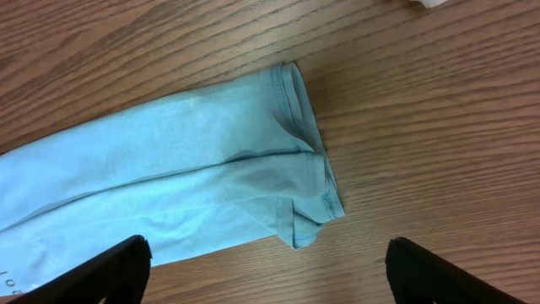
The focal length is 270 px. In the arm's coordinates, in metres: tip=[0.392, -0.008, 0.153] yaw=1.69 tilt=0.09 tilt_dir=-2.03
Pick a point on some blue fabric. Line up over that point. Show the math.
Blue fabric: at (196, 171)
Spot straight below the gripper: (282, 124)
Gap right in the image ≈ -0.084 m
Gap up in the image ≈ -0.050 m
Image right, in the arm's axes = (cos(yaw), sin(yaw)) = (cos(1.69), sin(1.69)) = (-0.119, 0.993)
Image up, in the arm's axes = (-sin(yaw), cos(yaw)) = (-0.993, -0.119)
Move = gap right × image right + gap up × image up = -0.084 × (-0.119, 0.993) + (-0.050) × (-0.993, -0.119) = (0.060, -0.077) m
New position = tip + move = (0.392, -0.008) + (0.060, -0.077) = (0.452, -0.085) m
Distance to move = √(0.060² + (-0.077)²) = 0.098 m
Lined up before moving (within 0.02 m)? 0.098 ≥ 0.02, so no
